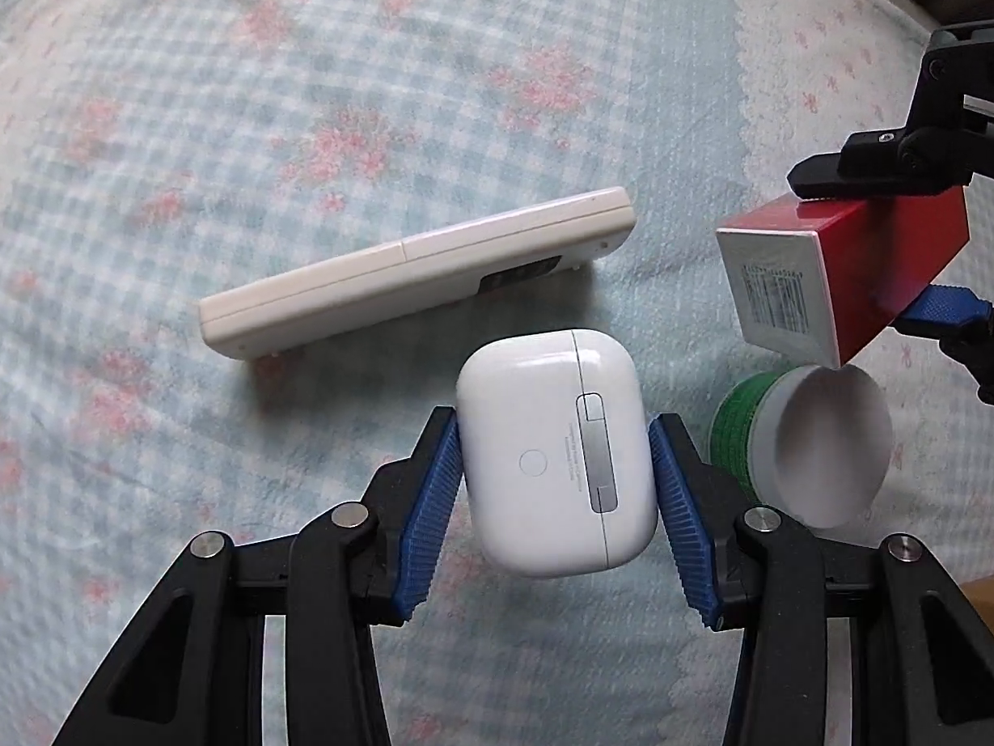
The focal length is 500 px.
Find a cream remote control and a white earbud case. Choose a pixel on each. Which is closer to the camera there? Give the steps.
Cream remote control: pixel (416, 272), depth ≈ 16.1 cm
White earbud case: pixel (554, 450), depth ≈ 10.4 cm
Compare the depths: 10.4 < 16.1
Closer: white earbud case
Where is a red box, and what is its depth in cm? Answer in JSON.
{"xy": [841, 280], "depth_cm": 13.4}
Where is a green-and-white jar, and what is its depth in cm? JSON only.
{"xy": [801, 442], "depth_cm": 18.1}
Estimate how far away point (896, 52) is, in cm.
35.5
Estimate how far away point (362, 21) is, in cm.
23.7
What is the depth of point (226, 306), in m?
0.14
